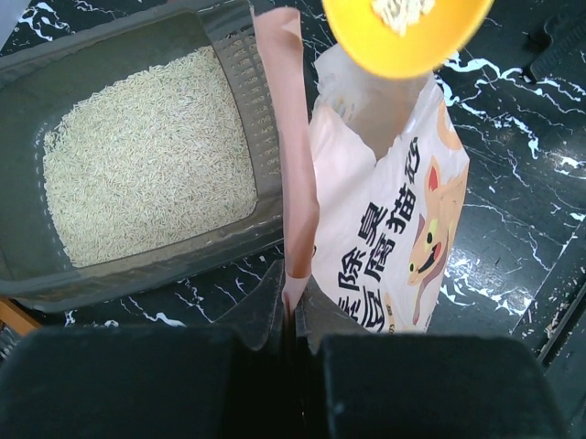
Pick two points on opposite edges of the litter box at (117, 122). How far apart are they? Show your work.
Physical size ≈ 25.4 cm
Endpoints: (95, 27), (156, 286)
Size in the image = √((156 − 95)² + (286 − 27)²) = 266 px
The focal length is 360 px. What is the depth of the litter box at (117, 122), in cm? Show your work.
Depth = focal length × physical size ÷ size in the image = 360 × 25.4 ÷ 266 = 34.4 cm
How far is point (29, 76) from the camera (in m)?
0.36
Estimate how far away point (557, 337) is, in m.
0.36
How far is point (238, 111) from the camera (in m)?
0.33
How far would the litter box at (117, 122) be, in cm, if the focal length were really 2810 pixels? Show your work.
Depth = focal length × physical size ÷ size in the image = 2810 × 25.4 ÷ 266 = 268.3 cm
